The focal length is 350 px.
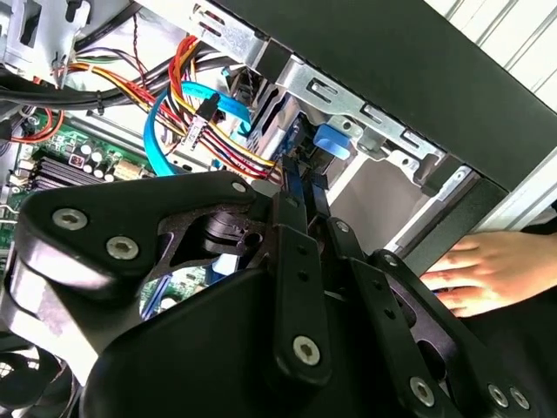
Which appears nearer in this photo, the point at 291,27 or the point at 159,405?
the point at 159,405

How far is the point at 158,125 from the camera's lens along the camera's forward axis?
0.967ft

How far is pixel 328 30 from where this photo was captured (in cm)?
11.8

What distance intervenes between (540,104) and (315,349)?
14.2 cm

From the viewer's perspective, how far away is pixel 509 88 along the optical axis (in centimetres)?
13.5

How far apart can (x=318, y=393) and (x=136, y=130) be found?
290 mm

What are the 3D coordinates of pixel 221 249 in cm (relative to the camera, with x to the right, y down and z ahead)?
(-1.8, 1.4, 11.3)

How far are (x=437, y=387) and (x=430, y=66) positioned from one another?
109 mm

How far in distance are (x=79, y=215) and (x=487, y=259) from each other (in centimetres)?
43.6

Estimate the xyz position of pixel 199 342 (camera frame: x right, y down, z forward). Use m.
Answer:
(-0.015, 0.025, 0.064)

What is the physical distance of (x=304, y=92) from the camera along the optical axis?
0.133 metres

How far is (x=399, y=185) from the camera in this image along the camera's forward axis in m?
0.208

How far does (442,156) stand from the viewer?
0.155 metres

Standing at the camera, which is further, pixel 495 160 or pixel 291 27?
pixel 495 160

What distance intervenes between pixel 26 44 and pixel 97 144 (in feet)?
0.316

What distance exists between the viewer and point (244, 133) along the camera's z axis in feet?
0.750

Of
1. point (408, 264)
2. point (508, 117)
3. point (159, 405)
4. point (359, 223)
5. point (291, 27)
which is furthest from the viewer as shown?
point (359, 223)

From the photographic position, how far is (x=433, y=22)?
11.9 cm

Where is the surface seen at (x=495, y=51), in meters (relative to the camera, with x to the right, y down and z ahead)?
(0.193, -0.137, 0.300)

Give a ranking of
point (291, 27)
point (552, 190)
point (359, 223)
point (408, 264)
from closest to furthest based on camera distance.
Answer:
1. point (291, 27)
2. point (408, 264)
3. point (359, 223)
4. point (552, 190)

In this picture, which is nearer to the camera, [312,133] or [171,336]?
[171,336]

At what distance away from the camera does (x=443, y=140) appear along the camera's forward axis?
145 mm

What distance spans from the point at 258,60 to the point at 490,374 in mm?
120
